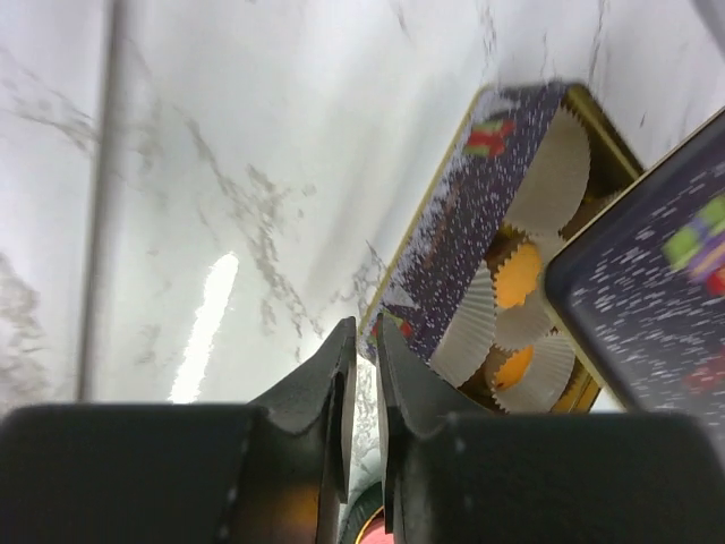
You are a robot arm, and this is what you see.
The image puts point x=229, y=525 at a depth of 3.4 centimetres.
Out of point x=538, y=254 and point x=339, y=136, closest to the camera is point x=339, y=136.
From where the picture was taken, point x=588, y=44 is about 27.9 centimetres away.
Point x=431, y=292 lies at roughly 21.8 centimetres from the camera.
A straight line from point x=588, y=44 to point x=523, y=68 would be 6.0 centimetres long.
